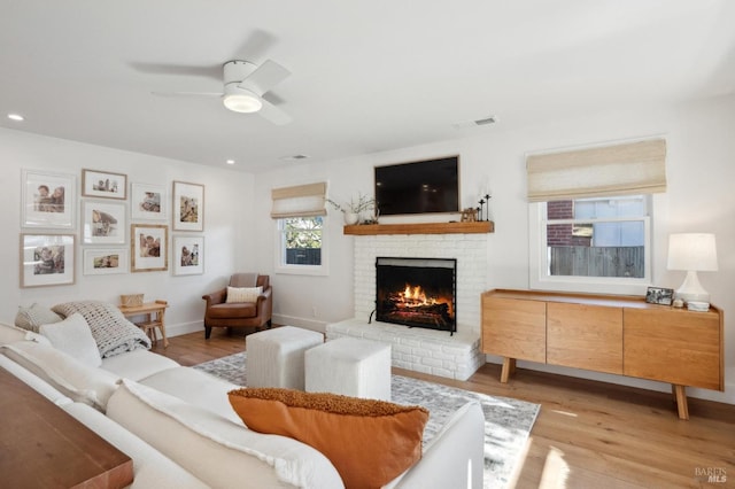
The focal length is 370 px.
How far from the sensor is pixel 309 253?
561cm

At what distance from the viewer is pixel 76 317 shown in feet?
8.48

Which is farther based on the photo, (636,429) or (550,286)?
(550,286)

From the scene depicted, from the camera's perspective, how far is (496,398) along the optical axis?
3041 mm

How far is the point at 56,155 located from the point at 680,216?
618 cm

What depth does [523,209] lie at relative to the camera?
381 centimetres

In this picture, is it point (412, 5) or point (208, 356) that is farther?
point (208, 356)

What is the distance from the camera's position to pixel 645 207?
3312 mm

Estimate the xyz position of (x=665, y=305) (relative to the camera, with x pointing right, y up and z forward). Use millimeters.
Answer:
(2297, -474, 2877)

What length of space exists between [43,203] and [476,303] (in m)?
4.81

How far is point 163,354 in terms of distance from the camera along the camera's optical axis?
4.29m

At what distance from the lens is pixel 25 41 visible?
2.18 metres

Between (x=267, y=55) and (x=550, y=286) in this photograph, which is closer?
(x=267, y=55)

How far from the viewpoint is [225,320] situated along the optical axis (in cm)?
493

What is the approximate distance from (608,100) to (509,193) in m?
1.16

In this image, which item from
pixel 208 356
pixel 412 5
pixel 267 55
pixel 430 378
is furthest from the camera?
pixel 208 356

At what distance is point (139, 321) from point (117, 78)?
317 cm

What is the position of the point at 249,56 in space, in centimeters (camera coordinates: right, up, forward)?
(-75, 119, 237)

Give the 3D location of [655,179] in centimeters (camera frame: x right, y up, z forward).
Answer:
(243, 55, 315)

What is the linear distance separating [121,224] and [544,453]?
16.5 feet

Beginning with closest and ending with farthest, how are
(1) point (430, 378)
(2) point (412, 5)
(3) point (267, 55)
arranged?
(2) point (412, 5)
(3) point (267, 55)
(1) point (430, 378)

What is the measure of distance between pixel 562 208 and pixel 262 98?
9.63 feet

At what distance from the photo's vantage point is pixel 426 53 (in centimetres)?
235
